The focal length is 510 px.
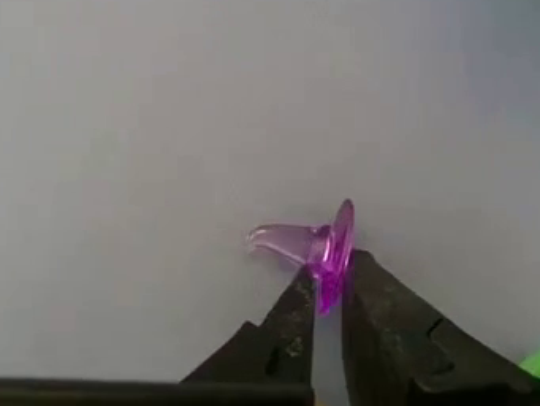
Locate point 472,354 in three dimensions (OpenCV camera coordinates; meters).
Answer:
(0.025, 0.019, 0.065)

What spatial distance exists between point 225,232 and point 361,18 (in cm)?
6.2

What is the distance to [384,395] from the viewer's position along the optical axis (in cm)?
6.6

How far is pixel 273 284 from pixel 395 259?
2.7cm

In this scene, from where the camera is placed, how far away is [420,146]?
117 millimetres

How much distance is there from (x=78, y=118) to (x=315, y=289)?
0.076 meters

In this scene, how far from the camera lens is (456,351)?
2.59 inches

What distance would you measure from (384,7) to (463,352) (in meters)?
0.090

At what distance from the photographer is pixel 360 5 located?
0.126 metres

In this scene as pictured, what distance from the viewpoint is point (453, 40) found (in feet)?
0.400

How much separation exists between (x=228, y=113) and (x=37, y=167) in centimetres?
4.8

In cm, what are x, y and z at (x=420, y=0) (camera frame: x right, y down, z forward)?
(3.7, -4.9, 12.5)

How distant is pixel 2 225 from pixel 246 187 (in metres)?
0.059

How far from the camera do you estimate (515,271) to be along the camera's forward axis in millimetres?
110

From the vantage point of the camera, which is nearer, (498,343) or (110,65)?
(498,343)

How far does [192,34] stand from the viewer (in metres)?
0.128

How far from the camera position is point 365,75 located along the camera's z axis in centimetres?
12.2

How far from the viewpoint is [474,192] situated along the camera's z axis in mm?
114

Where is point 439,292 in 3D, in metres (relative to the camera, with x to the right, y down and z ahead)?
(0.036, 0.019, 0.110)
